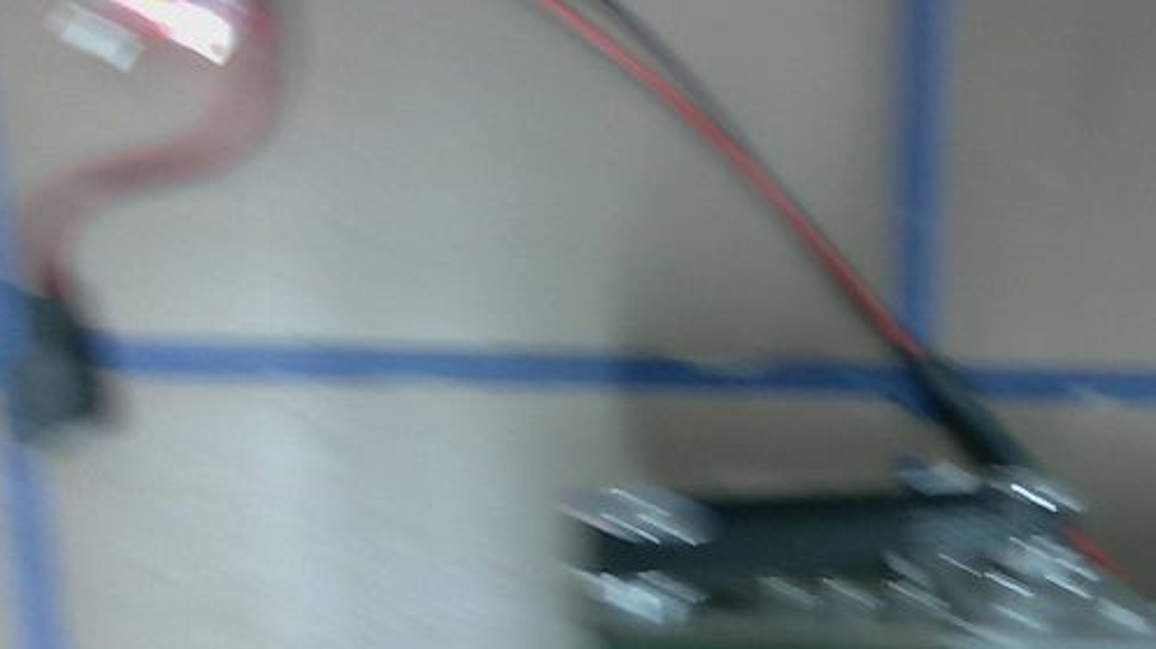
Query: To grasp the black connector at (52, 364), what opening width is needed?
Result: 0.021 meters
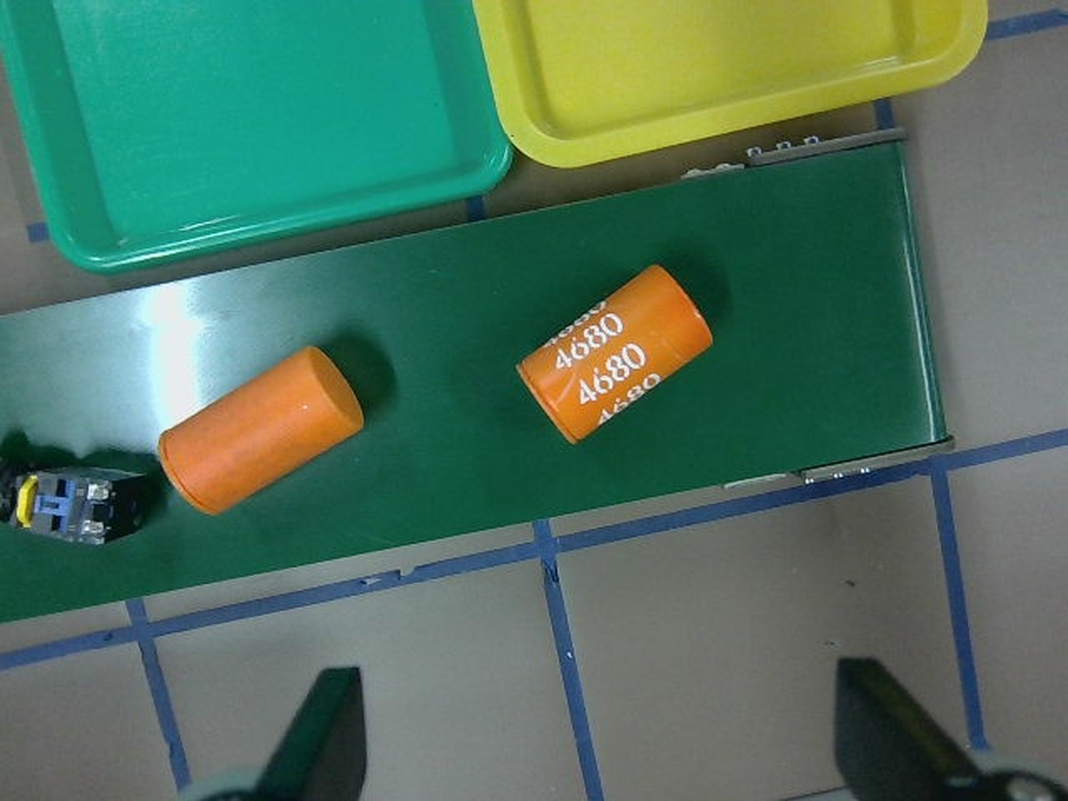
Query: To grasp the orange cylinder at (297, 408), what opening width is needed?
Result: 0.045 meters
